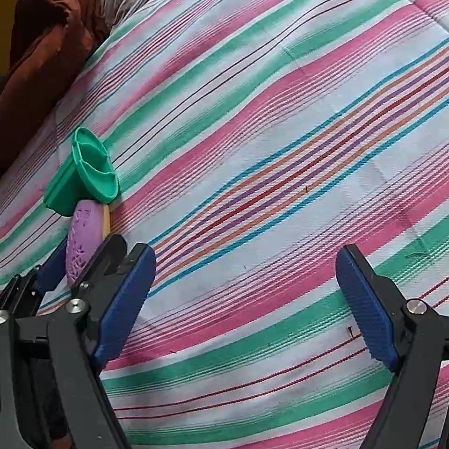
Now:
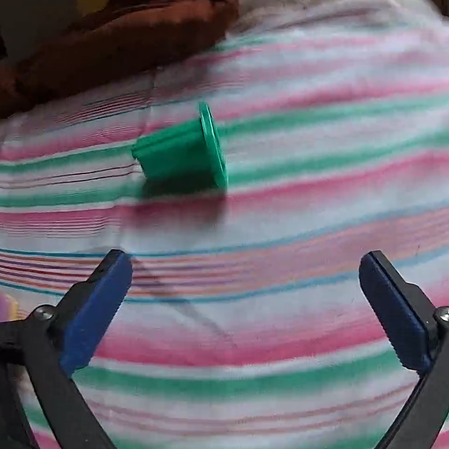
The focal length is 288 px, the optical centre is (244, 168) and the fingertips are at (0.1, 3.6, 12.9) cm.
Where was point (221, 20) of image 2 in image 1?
[73, 40]
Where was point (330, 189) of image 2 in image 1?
[197, 159]
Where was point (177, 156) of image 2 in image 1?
[70, 191]
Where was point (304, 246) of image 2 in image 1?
[185, 233]
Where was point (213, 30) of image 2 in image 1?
[72, 51]
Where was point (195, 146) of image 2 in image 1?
[76, 178]
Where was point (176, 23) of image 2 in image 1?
[41, 65]
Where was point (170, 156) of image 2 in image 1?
[67, 193]
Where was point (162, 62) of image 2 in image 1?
[59, 96]
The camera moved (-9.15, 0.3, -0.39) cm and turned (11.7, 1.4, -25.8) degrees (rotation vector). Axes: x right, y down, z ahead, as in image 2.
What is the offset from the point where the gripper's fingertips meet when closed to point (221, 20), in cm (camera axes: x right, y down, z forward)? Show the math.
Match in image 1: (73, 40)
Lens distortion: too large to triangulate
Estimated depth ≈ 25.6 cm
Right of the camera ≈ -2.3 cm
Down from the camera ≈ -14.5 cm
From the fingertips = (right, down, depth) - fingertips = (-2.3, -14.5, 25.6) - (0.1, 3.6, 12.9) = (-2.4, -18.1, 12.7) cm
Between the fingers? no
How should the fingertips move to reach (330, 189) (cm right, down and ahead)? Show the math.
Match in image 1: (197, 159)
Lens distortion: small
With the camera's turn undone = (197, 159) rotated by (-11.7, -1.4, 25.8) degrees = (185, 195)
Shift in x = 185 - 330 = -145 px
Pixels from centre = 185 - 244 = -59 px
Depth = (focal length × move right - pixels from centre × move ahead) / shift = (288 × (-9.15) - (-59) × (-0.39)) / (-145) = (-2635.2 - 23.01) / (-145) = -2658.21 / (-145) = 18.3 cm
Right of the camera ≈ 5.6 cm
Down from the camera ≈ 1.4 cm
From the fingertips = (right, down, depth) - fingertips = (5.6, 1.4, 18.3) - (0.1, 3.6, 12.9) = (5.5, -2.2, 5.4) cm
Between the fingers? no
